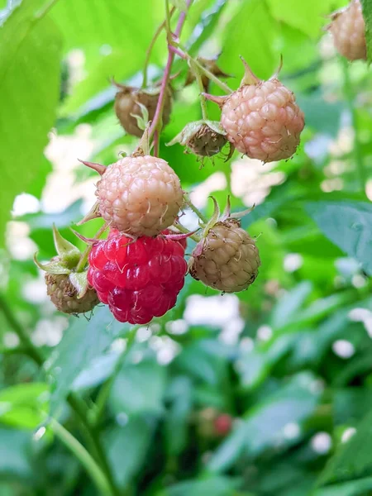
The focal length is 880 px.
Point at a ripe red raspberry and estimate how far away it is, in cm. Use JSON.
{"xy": [137, 275], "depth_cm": 16.4}
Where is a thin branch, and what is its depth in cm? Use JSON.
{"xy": [151, 48], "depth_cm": 19.2}
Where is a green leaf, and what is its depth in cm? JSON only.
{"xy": [268, 422], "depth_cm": 34.0}
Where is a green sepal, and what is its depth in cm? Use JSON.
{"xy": [65, 249], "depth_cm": 18.4}
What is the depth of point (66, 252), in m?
0.18
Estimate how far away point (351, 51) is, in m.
0.20
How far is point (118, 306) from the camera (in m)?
0.17
